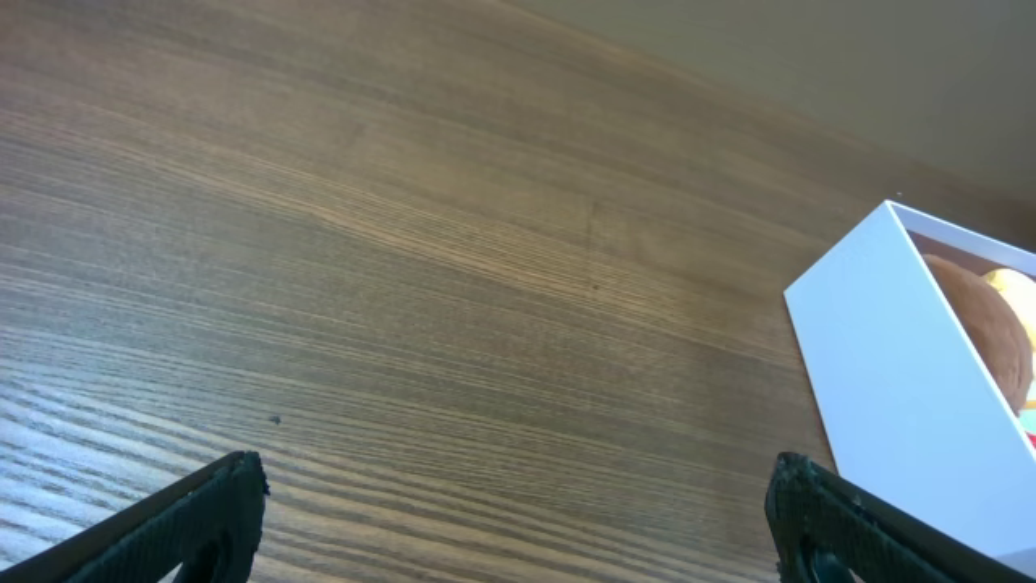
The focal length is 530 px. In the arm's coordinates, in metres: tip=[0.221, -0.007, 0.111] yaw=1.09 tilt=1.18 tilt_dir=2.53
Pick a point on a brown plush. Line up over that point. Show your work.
Brown plush: pixel (991, 323)
Spot straight below the gripper: below the picture
Error right in the picture ≈ 0.271 m
Error up in the picture ≈ 0.128 m
Picture right, in the arm's axes = (cos(yaw), sin(yaw)) = (cos(1.09), sin(1.09)) = (0.462, 0.887)
Picture up, in the arm's axes = (-sin(yaw), cos(yaw)) = (-0.887, 0.462)
Move = error right × picture right + error up × picture up = 0.271 × (0.462, 0.887) + 0.128 × (-0.887, 0.462) = (0.012, 0.300) m
Goal = tip + move = (0.221, -0.007) + (0.012, 0.300) = (0.233, 0.293) m
Distance to move = √(0.012² + 0.300²) = 0.300 m
Lined up to begin with (within 0.02 m)? 0.300 ≥ 0.02, so no
